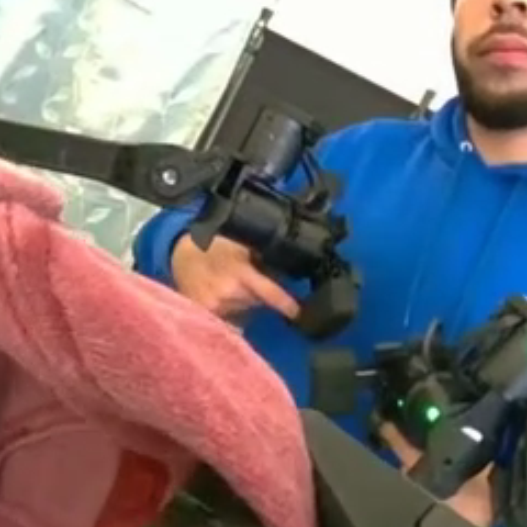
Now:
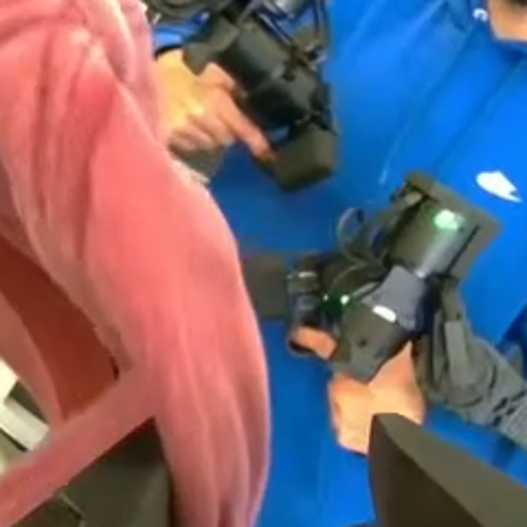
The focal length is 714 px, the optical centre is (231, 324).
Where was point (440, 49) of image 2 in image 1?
[435, 184]
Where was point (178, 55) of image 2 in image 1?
[188, 239]
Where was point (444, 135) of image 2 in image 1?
[457, 264]
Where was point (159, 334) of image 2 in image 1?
moved
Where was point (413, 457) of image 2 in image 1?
on the gripper
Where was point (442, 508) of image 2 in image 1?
on the gripper
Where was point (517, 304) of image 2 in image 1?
out of view
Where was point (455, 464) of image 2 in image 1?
on the gripper
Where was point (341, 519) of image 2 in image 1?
out of view
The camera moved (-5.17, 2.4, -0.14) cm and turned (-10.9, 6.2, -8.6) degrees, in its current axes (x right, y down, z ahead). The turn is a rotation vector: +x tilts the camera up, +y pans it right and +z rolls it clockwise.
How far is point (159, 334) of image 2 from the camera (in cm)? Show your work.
Match in image 1: it moved, so can't triangulate
Estimated depth ~ 10.1 cm
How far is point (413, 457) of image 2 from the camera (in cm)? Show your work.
Match in image 1: it moves with the camera, so can't triangulate
Estimated depth ~ 8.9 cm
